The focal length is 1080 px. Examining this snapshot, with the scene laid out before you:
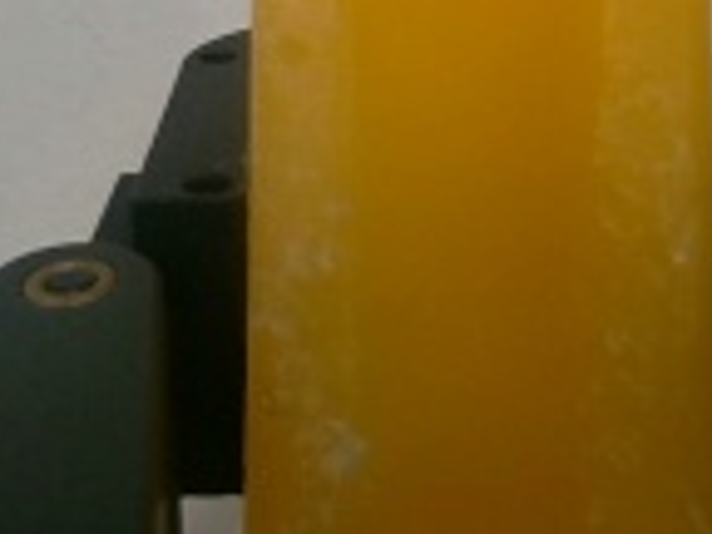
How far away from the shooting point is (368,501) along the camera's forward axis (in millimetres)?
73

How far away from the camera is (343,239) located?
7.3 centimetres

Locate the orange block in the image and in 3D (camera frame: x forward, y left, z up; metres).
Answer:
(477, 145), at (0.072, -0.008, 0.008)

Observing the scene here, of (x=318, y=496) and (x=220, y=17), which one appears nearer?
(x=318, y=496)

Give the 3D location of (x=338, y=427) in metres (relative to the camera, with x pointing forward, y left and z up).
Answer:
(0.073, 0.001, -0.011)

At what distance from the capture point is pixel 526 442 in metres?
0.072

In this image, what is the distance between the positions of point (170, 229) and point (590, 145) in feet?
0.107

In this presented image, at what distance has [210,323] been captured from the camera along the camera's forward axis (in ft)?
0.279

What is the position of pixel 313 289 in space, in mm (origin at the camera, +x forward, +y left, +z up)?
(74, 3, -1)

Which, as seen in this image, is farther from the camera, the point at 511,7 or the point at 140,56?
the point at 140,56

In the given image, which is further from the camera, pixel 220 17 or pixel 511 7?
pixel 220 17

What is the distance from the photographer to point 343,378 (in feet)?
0.240

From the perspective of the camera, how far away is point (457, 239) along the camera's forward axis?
7.2 cm

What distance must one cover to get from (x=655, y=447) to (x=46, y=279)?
44 mm

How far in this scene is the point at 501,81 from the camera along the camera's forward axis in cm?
7.2

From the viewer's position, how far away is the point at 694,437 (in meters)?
0.072
